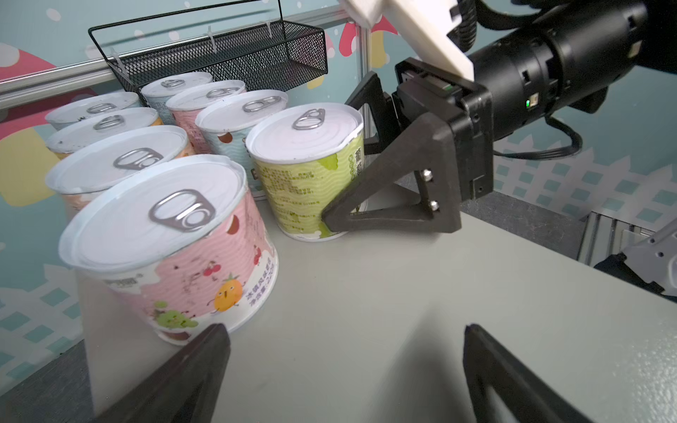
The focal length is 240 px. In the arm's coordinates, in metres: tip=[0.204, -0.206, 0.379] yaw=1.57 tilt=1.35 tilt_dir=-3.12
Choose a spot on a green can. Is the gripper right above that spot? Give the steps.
Green can: pixel (306, 144)
Where the gripper would land: (347, 363)
Error right in the picture ≈ -0.015 m
Error up in the picture ≈ 0.085 m
Picture right, in the arm's axes = (cos(yaw), sin(yaw)) = (cos(1.57), sin(1.57)) = (0.001, 1.000)
Picture up, in the arm's axes = (-sin(yaw), cos(yaw)) = (-1.000, 0.001)
Move = error right · picture right + error up · picture up = -0.015 · (0.001, 1.000) + 0.085 · (-1.000, 0.001) = (-0.085, -0.015) m
Goal = tip + move = (0.204, -0.206) + (-0.085, -0.015) = (0.119, -0.221) m
Length of the move = √((-0.085)² + (-0.015)²) = 0.086 m
Lined up (within 0.02 m)? 0.086 ≥ 0.02, so no
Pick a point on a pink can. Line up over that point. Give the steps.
Pink can: pixel (170, 240)
Where the gripper would land: (347, 363)
Error right in the picture ≈ -0.063 m
Error up in the picture ≈ 0.023 m
Picture right, in the arm's axes = (cos(yaw), sin(yaw)) = (cos(1.57), sin(1.57)) = (0.001, 1.000)
Picture up, in the arm's axes = (-sin(yaw), cos(yaw)) = (-1.000, 0.001)
Move = error right · picture right + error up · picture up = -0.063 · (0.001, 1.000) + 0.023 · (-1.000, 0.001) = (-0.023, -0.063) m
Goal = tip + move = (0.204, -0.206) + (-0.023, -0.063) = (0.181, -0.269) m
Length of the move = √((-0.023)² + (-0.063)²) = 0.067 m
Already lined up (within 0.02 m)? 0.067 ≥ 0.02, so no
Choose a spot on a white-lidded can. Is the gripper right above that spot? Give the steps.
White-lidded can: pixel (198, 97)
Where the gripper would land: (347, 363)
Error right in the picture ≈ -0.134 m
Error up in the picture ≈ 0.201 m
Picture right, in the arm's axes = (cos(yaw), sin(yaw)) = (cos(1.57), sin(1.57)) = (0.001, 1.000)
Picture up, in the arm's axes = (-sin(yaw), cos(yaw)) = (-1.000, 0.001)
Move = error right · picture right + error up · picture up = -0.134 · (0.001, 1.000) + 0.201 · (-1.000, 0.001) = (-0.201, -0.134) m
Goal = tip + move = (0.204, -0.206) + (-0.201, -0.134) = (0.003, -0.340) m
Length of the move = √((-0.201)² + (-0.134)²) = 0.242 m
Lined up (within 0.02 m)? 0.242 ≥ 0.02, so no
